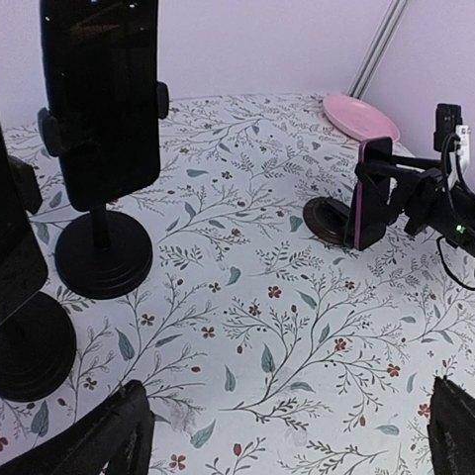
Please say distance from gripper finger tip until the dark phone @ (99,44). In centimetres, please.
Estimated at 19.5 centimetres.
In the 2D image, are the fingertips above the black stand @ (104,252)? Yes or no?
No.
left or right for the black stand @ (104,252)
My answer: left.
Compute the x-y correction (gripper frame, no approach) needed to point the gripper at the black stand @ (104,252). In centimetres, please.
Go 19.4 centimetres left and 6.8 centimetres down.
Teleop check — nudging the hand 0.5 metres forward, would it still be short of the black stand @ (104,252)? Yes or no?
No.
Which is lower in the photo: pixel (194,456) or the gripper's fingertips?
Pixel (194,456) is lower in the photo.
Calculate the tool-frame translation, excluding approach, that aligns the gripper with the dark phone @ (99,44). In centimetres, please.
Move the gripper 10.5 centimetres left and 11.8 centimetres up.
